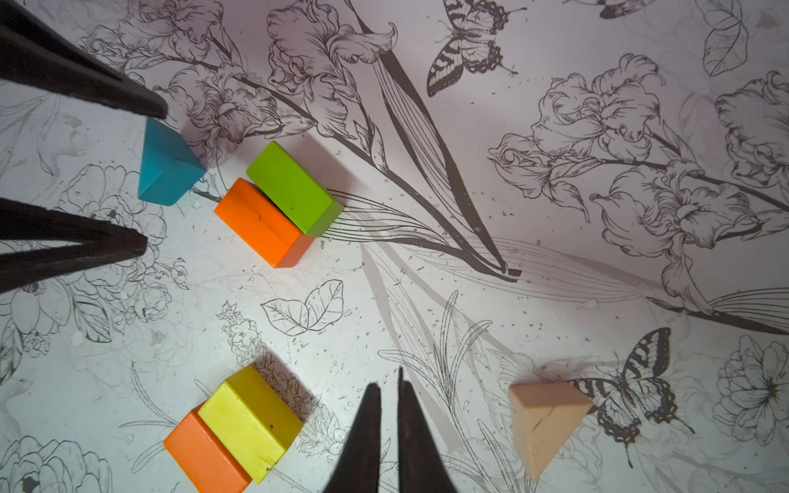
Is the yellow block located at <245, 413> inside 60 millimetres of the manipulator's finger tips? no
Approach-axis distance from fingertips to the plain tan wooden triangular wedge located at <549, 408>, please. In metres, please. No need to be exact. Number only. 0.05
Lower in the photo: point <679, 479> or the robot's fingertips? point <679, 479>
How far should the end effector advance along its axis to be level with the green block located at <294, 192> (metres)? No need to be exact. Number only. 0.12
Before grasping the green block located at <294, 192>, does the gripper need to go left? yes
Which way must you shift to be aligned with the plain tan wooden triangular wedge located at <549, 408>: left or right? right
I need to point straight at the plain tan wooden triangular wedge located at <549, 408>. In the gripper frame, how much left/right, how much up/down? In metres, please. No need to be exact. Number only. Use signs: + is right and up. [0.10, -0.07]
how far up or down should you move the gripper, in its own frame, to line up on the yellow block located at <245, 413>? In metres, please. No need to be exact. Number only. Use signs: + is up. -0.09
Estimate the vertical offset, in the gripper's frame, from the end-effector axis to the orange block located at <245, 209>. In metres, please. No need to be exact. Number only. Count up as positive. 0.02
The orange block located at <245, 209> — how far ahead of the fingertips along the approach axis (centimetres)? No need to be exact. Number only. 12
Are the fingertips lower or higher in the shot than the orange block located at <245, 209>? lower
